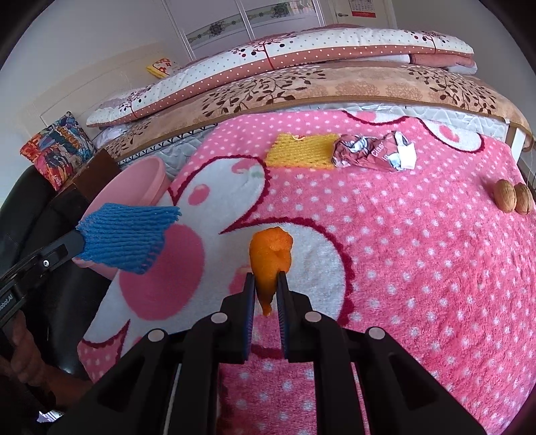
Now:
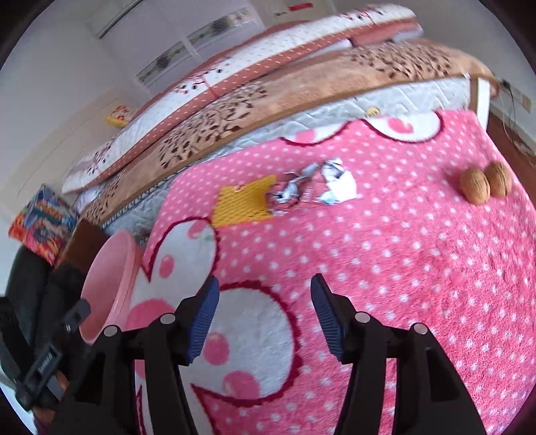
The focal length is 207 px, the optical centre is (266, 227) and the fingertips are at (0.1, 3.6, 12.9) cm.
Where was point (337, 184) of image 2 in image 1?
[404, 150]
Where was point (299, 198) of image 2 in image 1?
[370, 151]
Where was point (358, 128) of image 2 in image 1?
[414, 123]
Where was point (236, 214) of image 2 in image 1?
[294, 157]
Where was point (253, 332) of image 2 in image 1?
[301, 268]
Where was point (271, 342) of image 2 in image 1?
[321, 282]
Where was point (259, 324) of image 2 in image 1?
[308, 262]
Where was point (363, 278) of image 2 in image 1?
[415, 237]
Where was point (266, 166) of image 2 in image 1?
[326, 129]
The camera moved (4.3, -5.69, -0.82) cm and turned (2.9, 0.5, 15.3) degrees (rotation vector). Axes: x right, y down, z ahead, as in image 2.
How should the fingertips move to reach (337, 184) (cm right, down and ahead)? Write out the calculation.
Match in image 1: (404, 150)
Lens distortion: too large to triangulate
Depth by eye ≈ 15.8 cm
Right of the camera ≈ 5.8 cm
Down from the camera ≈ -3.4 cm
Offset = (right, down, depth) - fingertips = (5.8, -3.4, 15.8) - (0.1, 3.6, 12.9) = (5.7, -7.0, 2.9) cm
Would the fingertips close on that exact spot? no
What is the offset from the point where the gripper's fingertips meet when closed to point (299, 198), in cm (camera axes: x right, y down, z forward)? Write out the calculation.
Match in image 1: (370, 151)
Lens distortion: too large to triangulate
Depth by eye ≈ 17.2 cm
Right of the camera = (x - centre x) · depth / focal length = (299 - 266) · 17.2 / 207 = 2.7 cm
Down from the camera = (y - centre y) · depth / focal length = (198 - 227) · 17.2 / 207 = -2.4 cm
Offset = (right, down, depth) - fingertips = (2.7, -2.4, 17.2) - (0.1, 3.6, 12.9) = (2.6, -6.0, 4.3) cm
Would the fingertips close on that exact spot? no
